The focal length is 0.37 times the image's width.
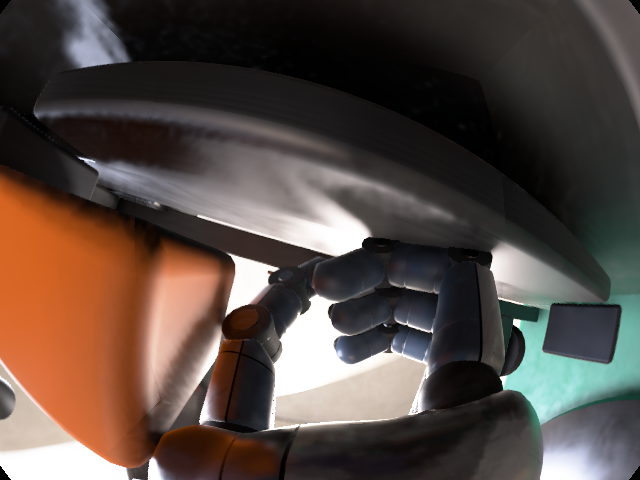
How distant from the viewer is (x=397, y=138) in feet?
0.151

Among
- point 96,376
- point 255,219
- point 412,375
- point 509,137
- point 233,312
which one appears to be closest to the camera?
point 96,376

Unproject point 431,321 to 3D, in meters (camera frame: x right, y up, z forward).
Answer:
(0.044, -0.033, 0.083)

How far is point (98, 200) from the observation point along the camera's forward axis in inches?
6.93

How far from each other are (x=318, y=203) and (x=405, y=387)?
442.9 centimetres

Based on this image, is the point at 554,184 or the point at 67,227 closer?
the point at 67,227

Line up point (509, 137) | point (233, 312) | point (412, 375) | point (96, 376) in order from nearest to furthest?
point (96, 376)
point (509, 137)
point (233, 312)
point (412, 375)

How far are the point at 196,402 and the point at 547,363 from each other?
57.2 centimetres

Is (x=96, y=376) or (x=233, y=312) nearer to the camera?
(x=96, y=376)

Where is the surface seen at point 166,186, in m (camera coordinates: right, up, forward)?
(-0.090, 0.031, 0.116)

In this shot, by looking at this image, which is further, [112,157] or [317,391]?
[317,391]

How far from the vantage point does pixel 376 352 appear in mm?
103

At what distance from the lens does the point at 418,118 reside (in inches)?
2.82

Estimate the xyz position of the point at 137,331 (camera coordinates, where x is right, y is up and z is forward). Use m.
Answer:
(-0.027, -0.014, 0.026)

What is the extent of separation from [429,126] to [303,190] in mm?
54

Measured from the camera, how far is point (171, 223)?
0.236 meters

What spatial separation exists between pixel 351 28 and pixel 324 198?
49 millimetres

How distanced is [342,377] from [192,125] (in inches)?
151.11

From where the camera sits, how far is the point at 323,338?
127.43 inches

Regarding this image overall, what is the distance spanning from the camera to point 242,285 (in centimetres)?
313.1

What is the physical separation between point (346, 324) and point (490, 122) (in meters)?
0.093

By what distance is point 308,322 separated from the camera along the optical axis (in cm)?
323.0

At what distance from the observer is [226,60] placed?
6.1cm
